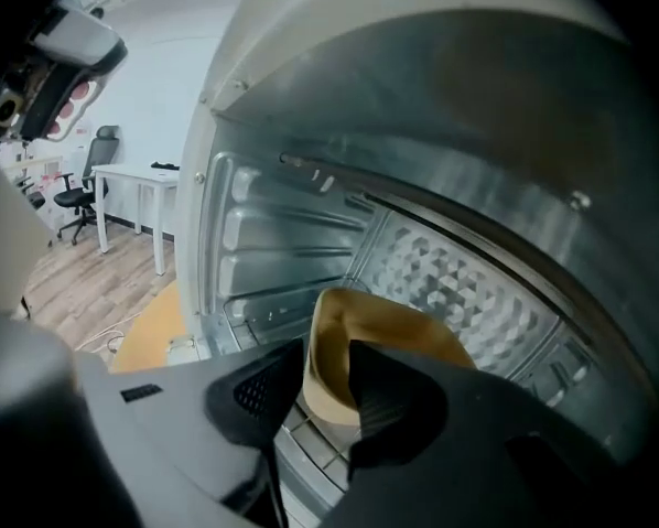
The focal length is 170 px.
<question>Let me know the depth of the tan paper container seen at x=400, y=329.</question>
<answer>14.7 centimeters</answer>
<question>Camera-to-point x=401, y=227 range?</question>
<answer>24.2 centimeters</answer>
<question>Who is nearer to the camera, point x=256, y=204 or point x=271, y=327?</question>
<answer>Point x=256, y=204</answer>
